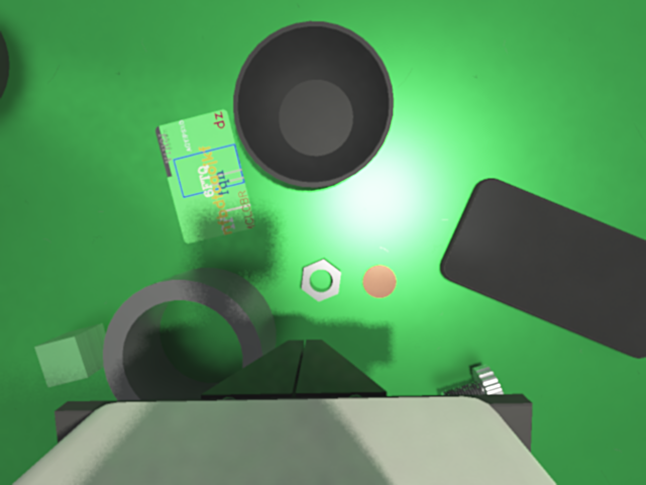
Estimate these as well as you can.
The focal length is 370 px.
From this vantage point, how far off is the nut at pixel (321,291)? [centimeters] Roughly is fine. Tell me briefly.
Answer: Depth: 26 centimeters.
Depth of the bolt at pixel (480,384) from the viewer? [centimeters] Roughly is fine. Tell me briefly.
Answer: 25 centimeters or so.
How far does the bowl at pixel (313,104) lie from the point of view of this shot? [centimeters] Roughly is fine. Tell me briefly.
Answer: It's about 25 centimeters away.
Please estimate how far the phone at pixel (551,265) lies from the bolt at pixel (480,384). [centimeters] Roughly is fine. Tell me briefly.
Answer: Around 10 centimeters, point to point.
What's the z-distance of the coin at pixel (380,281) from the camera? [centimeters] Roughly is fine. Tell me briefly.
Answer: Around 26 centimeters.
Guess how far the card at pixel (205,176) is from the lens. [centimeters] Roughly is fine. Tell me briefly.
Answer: About 26 centimeters from the camera.
